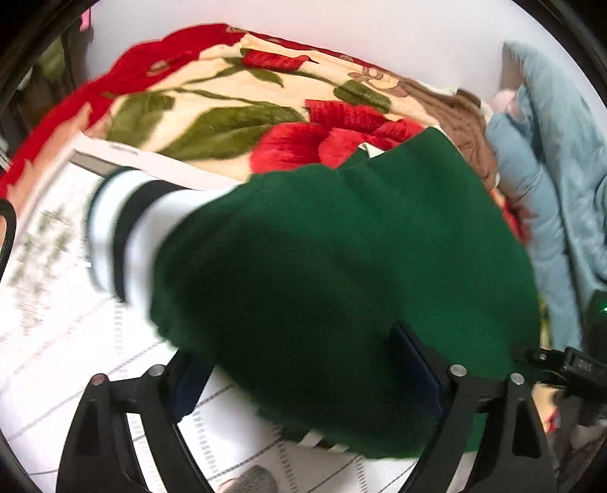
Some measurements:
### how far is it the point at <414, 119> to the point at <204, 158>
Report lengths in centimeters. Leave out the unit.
42.4

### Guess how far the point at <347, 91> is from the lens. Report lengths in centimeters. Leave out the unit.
38.5

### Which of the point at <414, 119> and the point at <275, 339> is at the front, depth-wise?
point at <275, 339>

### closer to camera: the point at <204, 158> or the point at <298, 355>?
point at <298, 355>

